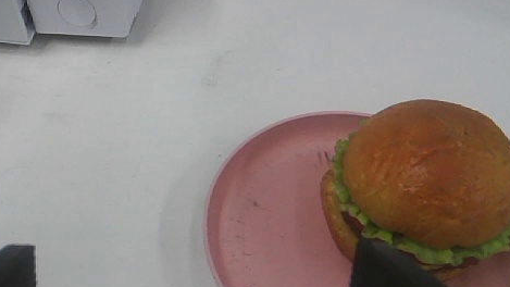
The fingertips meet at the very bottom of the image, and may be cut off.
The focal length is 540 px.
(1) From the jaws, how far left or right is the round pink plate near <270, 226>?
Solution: 0.062 m right, more or less.
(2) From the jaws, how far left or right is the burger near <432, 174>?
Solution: 0.136 m right, more or less.
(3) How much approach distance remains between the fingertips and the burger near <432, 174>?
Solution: About 0.172 m.
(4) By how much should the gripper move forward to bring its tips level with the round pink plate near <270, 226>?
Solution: 0.247 m along the approach axis.
